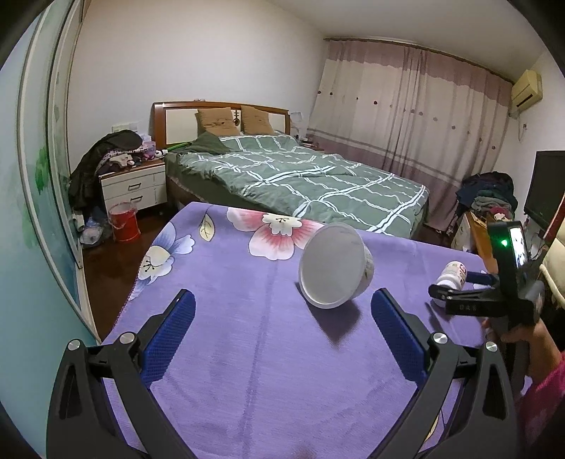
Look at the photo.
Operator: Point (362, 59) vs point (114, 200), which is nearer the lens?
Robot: Point (114, 200)
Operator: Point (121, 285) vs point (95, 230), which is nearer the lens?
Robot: Point (121, 285)
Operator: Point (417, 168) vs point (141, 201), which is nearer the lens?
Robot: Point (141, 201)
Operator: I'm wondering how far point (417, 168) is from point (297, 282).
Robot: 2.94 metres
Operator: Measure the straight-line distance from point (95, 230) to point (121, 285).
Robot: 0.61 metres
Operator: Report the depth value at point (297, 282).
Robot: 0.26 metres
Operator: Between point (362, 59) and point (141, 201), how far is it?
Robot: 3.41 metres
